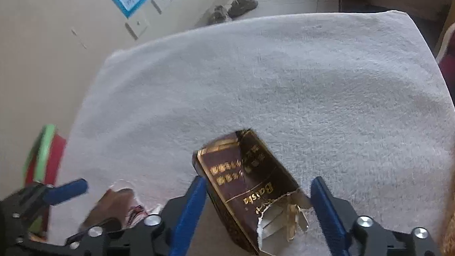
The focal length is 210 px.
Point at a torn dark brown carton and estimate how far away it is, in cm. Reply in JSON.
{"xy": [257, 199], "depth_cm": 11.8}
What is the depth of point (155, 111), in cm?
21.7
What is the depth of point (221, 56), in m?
0.227
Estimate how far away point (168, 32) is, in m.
0.799
